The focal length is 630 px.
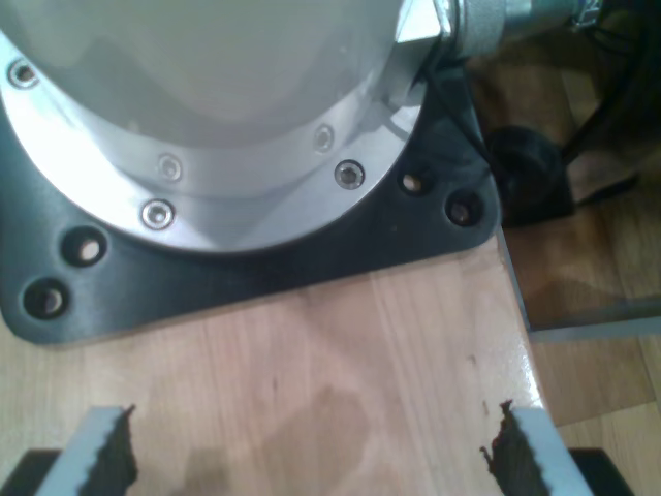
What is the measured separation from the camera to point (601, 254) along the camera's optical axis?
3.146 ft

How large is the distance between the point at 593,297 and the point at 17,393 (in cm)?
91.1

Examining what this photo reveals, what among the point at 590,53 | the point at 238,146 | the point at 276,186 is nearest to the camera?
the point at 238,146

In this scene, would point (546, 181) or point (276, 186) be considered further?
point (546, 181)

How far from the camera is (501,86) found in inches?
39.05

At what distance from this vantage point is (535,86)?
0.998 m

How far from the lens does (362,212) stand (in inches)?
7.34

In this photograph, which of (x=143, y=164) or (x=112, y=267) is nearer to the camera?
(x=143, y=164)

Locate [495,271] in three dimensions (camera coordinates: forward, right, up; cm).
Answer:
(19.3, 5.0, -0.6)

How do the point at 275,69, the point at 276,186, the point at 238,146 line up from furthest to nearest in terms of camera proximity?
1. the point at 276,186
2. the point at 238,146
3. the point at 275,69

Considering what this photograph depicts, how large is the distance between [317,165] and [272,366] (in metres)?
0.059

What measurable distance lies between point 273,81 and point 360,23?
19 millimetres

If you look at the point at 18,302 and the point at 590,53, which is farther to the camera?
the point at 590,53

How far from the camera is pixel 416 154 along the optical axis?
192 mm

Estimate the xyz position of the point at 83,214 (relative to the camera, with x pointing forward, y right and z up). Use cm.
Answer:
(17.7, -6.9, 1.1)

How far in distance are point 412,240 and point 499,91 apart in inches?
34.40

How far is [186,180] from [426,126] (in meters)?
0.077

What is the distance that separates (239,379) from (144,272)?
0.040m

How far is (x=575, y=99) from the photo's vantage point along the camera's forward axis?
1.004 m

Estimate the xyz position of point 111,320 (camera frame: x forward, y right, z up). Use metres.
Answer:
(0.174, -0.061, -0.019)

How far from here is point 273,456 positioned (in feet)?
0.583

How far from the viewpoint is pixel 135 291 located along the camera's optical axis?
0.176 m

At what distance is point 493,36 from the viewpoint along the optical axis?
163 millimetres
